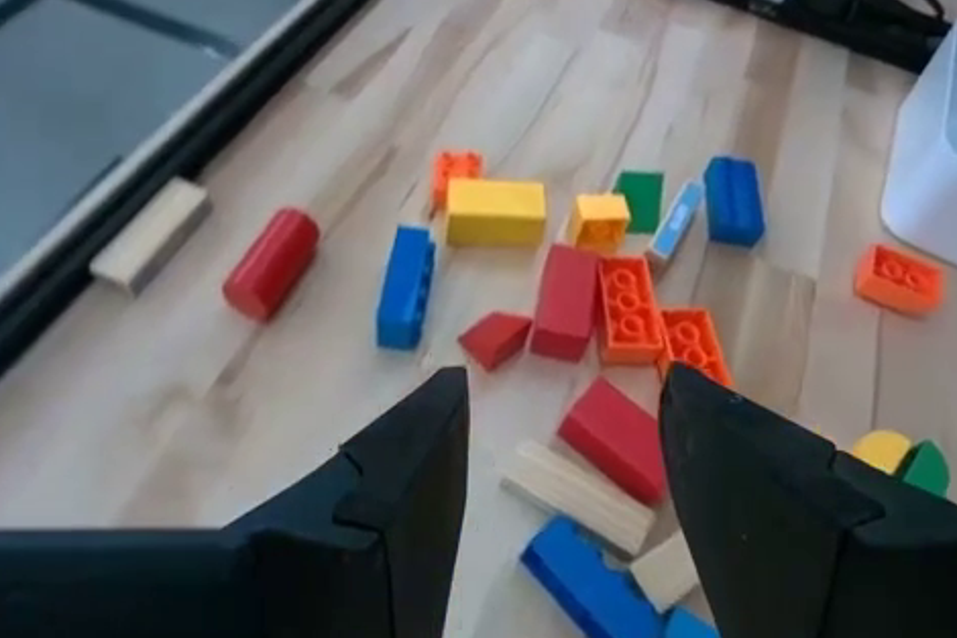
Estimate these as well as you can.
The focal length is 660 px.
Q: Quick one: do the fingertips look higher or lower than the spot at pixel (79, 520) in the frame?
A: Higher.
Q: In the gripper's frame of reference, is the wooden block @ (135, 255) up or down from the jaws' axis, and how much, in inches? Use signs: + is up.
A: -2.2
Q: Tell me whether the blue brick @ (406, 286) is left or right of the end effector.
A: left
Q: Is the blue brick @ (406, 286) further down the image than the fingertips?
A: No.
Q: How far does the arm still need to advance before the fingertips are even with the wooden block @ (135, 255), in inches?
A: 10.1
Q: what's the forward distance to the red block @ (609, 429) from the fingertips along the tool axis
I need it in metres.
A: 0.195
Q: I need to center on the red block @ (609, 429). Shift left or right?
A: right
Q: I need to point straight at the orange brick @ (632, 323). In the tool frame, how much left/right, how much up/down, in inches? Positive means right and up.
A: [2.6, -3.8]
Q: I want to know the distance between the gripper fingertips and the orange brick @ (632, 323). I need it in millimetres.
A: 285
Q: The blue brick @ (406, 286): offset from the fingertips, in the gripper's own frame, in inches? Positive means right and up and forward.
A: [-2.5, -2.7, 9.6]
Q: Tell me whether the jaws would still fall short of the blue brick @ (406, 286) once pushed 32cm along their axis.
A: No.
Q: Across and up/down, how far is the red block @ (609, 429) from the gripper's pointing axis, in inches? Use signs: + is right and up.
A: [1.8, -5.0]
